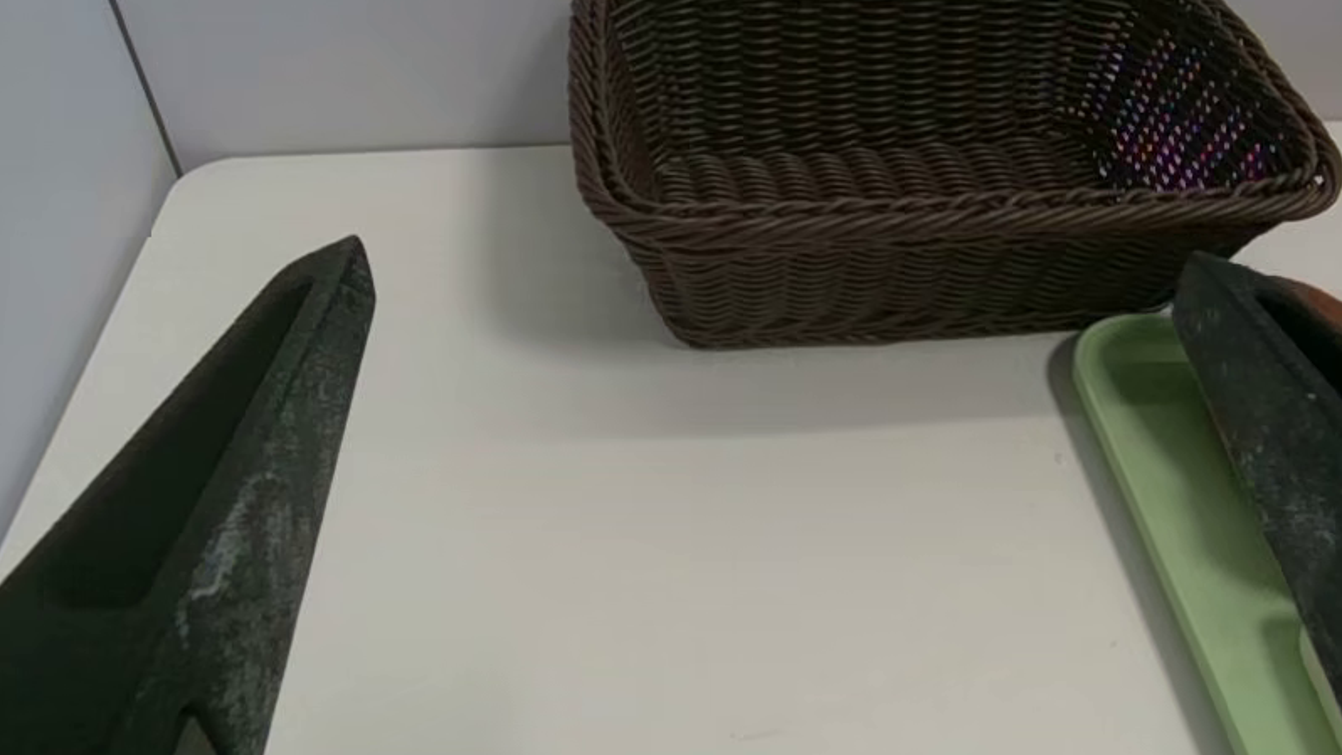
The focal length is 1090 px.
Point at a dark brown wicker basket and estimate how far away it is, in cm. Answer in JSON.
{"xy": [942, 138], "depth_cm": 58.0}
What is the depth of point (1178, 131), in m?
0.509
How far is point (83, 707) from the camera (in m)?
0.065
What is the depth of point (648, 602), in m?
0.388
